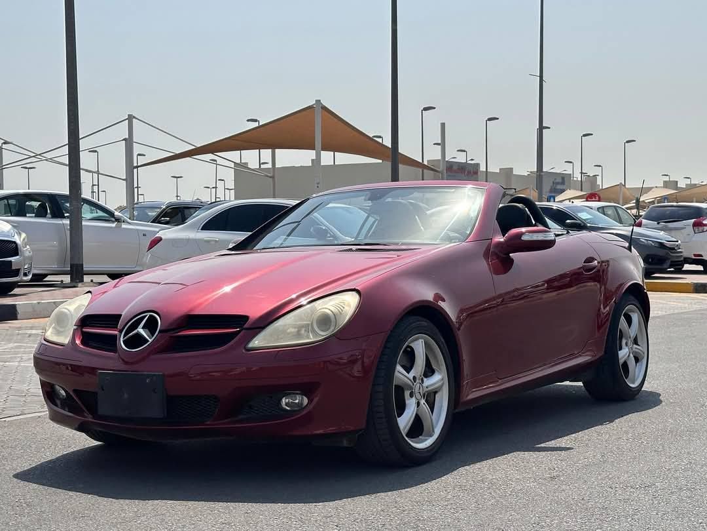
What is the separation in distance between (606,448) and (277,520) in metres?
1.96

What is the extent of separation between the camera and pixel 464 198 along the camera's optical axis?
18.7 feet

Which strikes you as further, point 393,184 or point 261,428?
point 393,184

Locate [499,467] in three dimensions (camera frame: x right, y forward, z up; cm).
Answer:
(66, 464, -91)

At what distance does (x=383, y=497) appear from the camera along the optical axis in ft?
13.5

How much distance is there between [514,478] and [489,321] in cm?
92

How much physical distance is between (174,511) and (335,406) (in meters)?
0.77

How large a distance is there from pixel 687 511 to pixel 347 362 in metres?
1.43

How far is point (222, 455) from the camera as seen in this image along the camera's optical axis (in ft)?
16.4

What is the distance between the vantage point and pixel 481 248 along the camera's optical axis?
207 inches

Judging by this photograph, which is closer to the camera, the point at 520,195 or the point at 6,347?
the point at 520,195

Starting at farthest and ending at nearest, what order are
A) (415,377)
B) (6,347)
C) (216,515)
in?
(6,347) > (415,377) > (216,515)

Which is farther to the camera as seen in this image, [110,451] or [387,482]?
[110,451]

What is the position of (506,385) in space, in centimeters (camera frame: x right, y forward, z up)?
(78, 527, -61)

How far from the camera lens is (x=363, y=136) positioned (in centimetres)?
2611

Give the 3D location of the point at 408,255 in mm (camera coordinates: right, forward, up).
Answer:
(264, 4918, 48)

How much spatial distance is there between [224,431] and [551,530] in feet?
4.60

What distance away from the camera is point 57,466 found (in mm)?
4824

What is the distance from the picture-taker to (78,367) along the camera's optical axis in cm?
448

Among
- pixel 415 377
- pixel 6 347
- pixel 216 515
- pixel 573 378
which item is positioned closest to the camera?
pixel 216 515

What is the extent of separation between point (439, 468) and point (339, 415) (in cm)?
63

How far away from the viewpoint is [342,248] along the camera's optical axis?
5.22 metres

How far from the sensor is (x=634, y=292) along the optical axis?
661 centimetres
